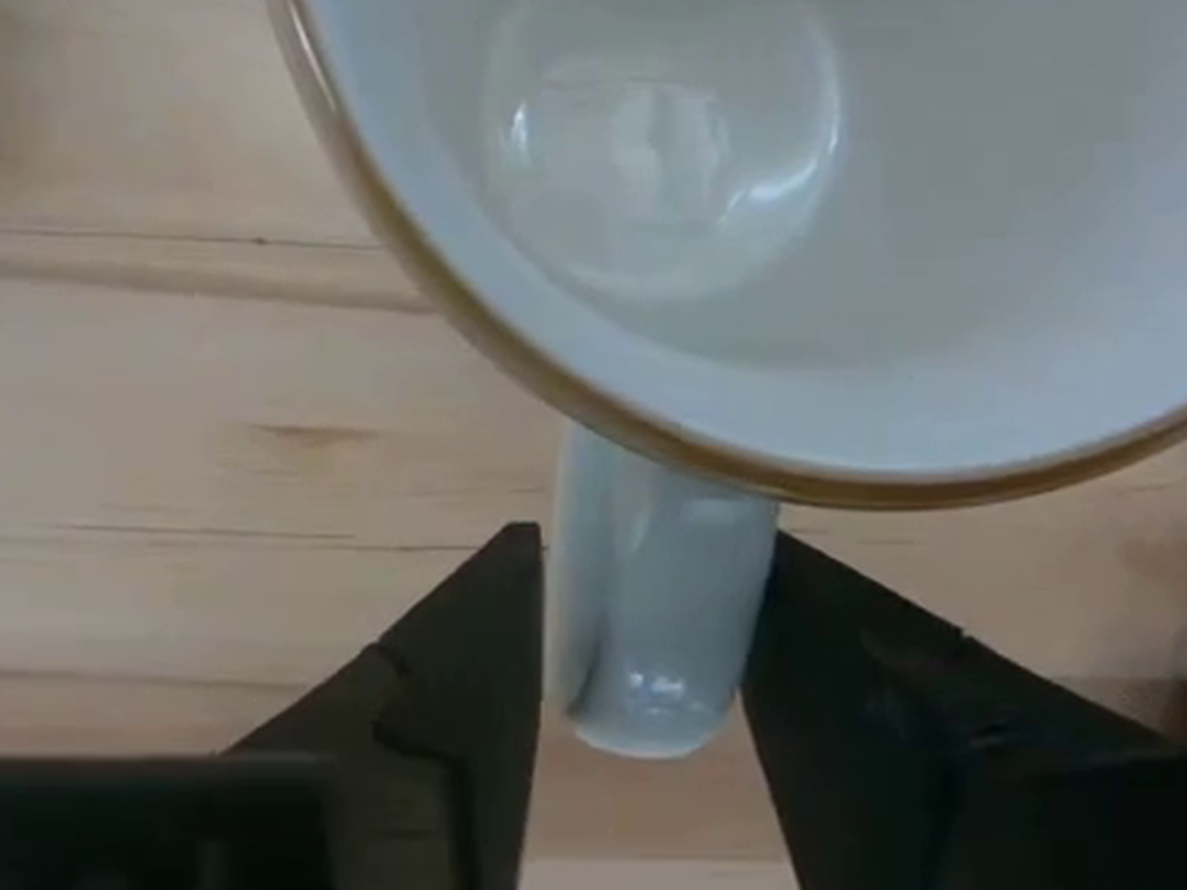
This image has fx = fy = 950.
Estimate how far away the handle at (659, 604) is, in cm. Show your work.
Actual span ≈ 2.0 cm
Edge pixels: (549, 577), (752, 628)
Span in pixels = √((752 - 549)² + (628 - 577)²) = 209 px
Depth = focal length × actual span / span in pixels = 950 × 2.0 / 209 = 9.1 cm
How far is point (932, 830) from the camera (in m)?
0.06
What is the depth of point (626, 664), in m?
0.09
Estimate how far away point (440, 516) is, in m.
0.19
